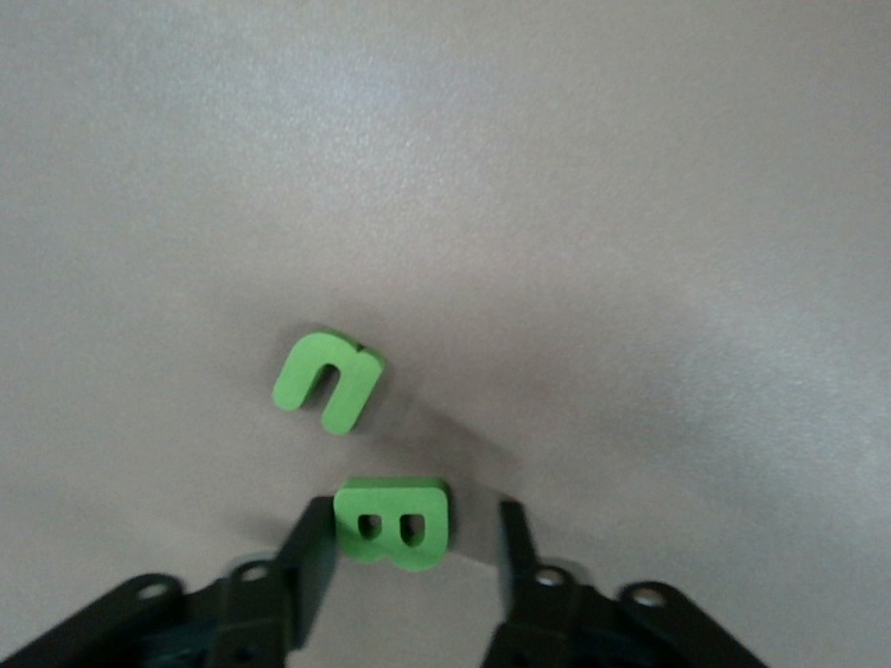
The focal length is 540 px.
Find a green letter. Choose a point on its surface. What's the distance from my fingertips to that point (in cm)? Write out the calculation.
Where the fingertips would meet: at (416, 544), depth ≈ 16.4 cm
Green letter: at (394, 518), depth ≈ 14.8 cm
Ahead = object depth − fingertip depth = 14.8 − 16.4 = -1.6 cm
Right of the fingertips ≈ -0.5 cm
Down from the fingertips ≈ -1.3 cm
Straight-line distance = √(ahead² + right² + down²) = √((-1.6)² + (-0.5)² + (-1.3)²) = 2.1 cm
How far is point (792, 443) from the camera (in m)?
0.152
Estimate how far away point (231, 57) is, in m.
0.138
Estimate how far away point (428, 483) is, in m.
0.150
